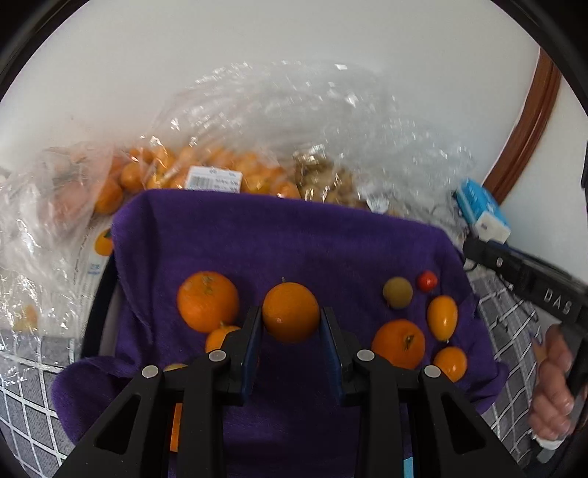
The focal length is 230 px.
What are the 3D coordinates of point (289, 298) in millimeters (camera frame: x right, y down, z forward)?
(0, 21, 108)

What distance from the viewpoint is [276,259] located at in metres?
0.19

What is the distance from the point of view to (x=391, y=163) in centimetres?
25.0

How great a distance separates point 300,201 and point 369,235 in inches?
3.02

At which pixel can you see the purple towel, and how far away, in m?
(279, 239), 0.199 m

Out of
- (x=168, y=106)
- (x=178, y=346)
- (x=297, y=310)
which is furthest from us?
(x=168, y=106)

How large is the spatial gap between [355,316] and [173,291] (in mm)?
143

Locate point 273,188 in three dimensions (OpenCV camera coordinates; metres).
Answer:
(-0.016, -0.066, 0.213)

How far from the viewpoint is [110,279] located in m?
0.12

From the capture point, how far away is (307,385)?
13.3cm

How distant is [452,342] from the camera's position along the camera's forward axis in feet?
0.55

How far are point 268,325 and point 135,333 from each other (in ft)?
0.31

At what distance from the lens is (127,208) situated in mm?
150

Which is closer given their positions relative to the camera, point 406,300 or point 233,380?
point 233,380

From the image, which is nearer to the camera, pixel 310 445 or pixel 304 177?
pixel 310 445

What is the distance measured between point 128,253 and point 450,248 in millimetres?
313

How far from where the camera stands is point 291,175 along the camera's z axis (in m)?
0.24

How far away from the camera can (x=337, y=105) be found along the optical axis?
0.750 ft
